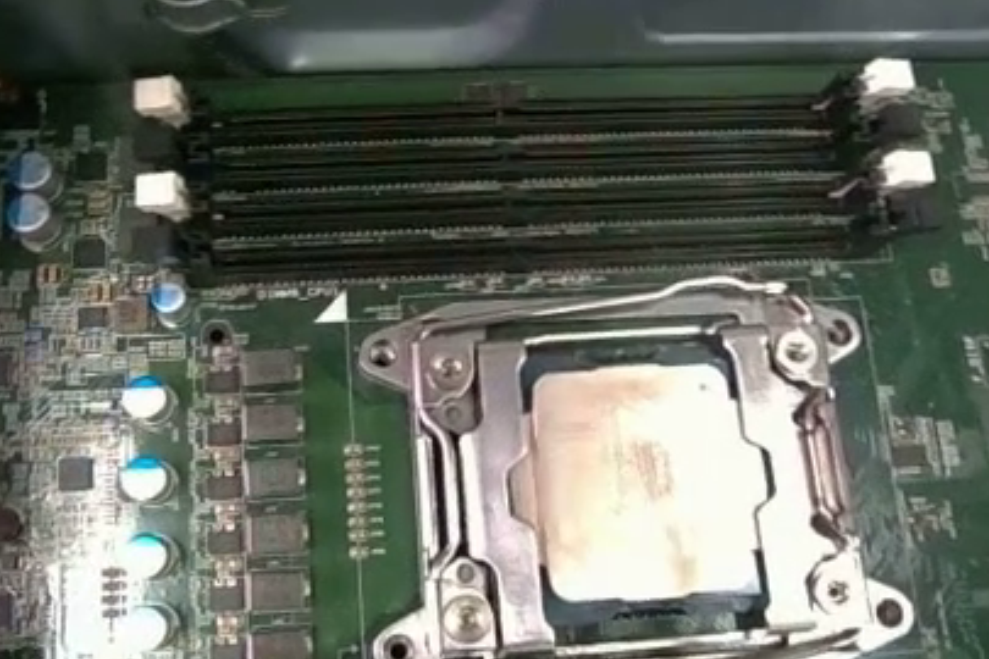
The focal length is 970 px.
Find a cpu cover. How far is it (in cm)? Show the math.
Pixel: (628, 482)
Endpoints: (633, 365), (659, 598)
Apparent size = sqrt((659 - 633)**2 + (598 - 365)**2) = 234 px
True size ~ 4.4 cm
Depth = focal length * true size / apparent size = 970 * 4.4 / 234 = 18.2 cm
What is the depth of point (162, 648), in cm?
17.5
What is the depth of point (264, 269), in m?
0.19
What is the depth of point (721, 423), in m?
0.18
